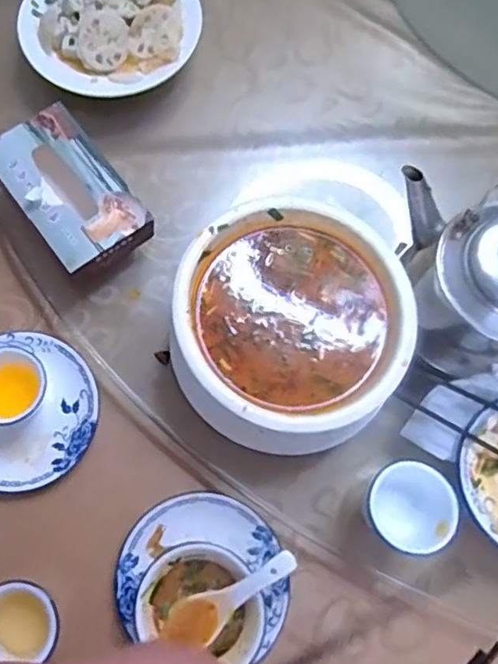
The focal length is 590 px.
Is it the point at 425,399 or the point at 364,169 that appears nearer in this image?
the point at 425,399

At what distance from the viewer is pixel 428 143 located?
758mm

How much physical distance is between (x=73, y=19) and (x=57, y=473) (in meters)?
0.52

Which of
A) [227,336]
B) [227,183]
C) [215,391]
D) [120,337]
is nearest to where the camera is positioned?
[215,391]

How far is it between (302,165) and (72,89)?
29.2 cm

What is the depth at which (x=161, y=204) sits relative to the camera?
68.7 cm

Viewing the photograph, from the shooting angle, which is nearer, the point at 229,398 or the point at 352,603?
the point at 229,398

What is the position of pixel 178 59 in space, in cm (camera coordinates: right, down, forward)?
(-8.5, -32.2, 68.3)

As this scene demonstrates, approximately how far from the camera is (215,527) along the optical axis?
58.9 centimetres

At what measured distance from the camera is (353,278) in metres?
0.58

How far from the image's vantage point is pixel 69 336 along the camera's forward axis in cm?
62.5

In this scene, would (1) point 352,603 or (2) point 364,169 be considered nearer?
(1) point 352,603

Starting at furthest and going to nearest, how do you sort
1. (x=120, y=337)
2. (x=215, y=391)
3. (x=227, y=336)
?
(x=120, y=337) → (x=227, y=336) → (x=215, y=391)

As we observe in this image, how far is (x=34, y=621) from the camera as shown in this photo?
0.53 meters

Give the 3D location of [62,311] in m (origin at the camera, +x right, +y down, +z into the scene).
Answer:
(-0.210, -0.023, 0.637)

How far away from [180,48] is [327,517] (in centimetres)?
54.9

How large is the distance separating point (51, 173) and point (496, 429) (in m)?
0.51

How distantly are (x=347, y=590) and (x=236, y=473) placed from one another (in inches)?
5.90

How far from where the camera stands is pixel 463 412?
0.61m

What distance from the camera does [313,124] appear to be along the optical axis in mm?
754

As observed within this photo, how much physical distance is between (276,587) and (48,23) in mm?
670

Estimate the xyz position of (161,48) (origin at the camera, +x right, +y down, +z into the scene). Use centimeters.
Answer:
(-10.6, -33.6, 68.2)

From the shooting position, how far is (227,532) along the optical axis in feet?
1.94
